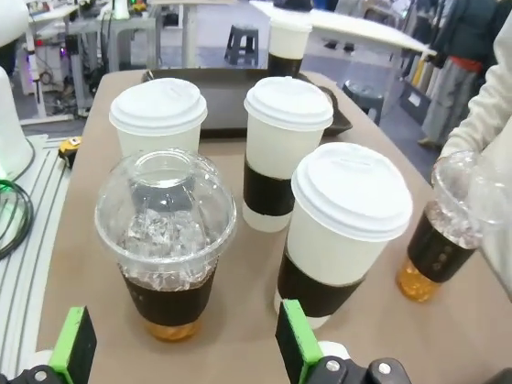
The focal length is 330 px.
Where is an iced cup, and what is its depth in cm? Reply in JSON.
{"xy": [165, 212], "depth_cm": 17.9}
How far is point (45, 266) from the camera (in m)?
0.507
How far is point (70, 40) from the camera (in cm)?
188.2
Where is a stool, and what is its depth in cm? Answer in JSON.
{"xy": [240, 31], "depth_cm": 327.3}
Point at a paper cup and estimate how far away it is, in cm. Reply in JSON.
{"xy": [354, 201], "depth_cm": 19.7}
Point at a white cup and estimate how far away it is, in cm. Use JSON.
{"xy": [158, 114], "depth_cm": 26.5}
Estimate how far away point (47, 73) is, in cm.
252.3
